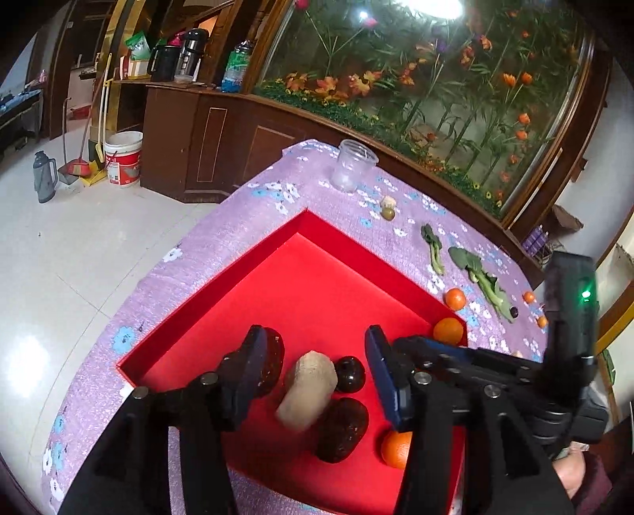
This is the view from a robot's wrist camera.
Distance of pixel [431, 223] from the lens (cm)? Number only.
52.1
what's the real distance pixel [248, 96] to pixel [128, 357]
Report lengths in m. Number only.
1.389
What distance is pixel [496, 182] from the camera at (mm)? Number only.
1185
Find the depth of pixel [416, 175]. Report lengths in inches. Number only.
47.2
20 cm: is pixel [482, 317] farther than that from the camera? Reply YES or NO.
YES.
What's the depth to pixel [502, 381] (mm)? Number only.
95
